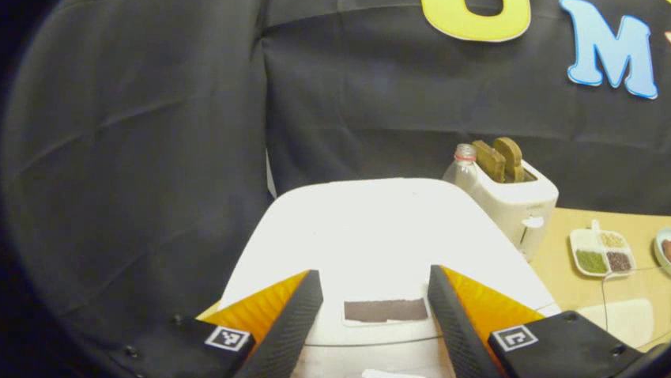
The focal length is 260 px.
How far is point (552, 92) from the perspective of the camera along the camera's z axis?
0.413 metres

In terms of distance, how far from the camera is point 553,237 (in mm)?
410

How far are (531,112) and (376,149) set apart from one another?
18.03 inches

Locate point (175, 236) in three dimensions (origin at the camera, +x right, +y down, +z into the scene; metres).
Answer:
(-0.472, 0.168, 0.616)

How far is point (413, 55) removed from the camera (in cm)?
55.4

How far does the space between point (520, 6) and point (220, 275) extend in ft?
4.161

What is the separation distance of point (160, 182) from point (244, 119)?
366 millimetres

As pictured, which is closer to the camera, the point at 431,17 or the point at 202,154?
the point at 431,17

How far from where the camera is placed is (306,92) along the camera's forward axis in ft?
2.485

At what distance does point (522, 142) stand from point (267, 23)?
3.140 ft

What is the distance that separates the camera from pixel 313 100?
75.7 centimetres

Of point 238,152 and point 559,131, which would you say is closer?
point 559,131

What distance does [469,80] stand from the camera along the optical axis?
1.692 feet

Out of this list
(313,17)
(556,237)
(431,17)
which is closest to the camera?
(556,237)

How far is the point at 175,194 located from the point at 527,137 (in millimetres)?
967

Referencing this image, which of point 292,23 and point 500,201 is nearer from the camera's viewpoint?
point 500,201

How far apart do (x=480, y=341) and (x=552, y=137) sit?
26.46 inches

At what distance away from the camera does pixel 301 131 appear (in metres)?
0.828

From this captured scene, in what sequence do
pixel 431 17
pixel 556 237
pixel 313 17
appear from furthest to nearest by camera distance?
pixel 313 17, pixel 431 17, pixel 556 237

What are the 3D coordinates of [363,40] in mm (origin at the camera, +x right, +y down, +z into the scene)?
(63, -474, 597)

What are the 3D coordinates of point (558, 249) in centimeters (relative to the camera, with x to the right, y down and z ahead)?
(47.1, 17.1, 37.5)

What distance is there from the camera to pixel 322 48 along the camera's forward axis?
66.6 centimetres

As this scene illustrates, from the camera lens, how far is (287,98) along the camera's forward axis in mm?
801
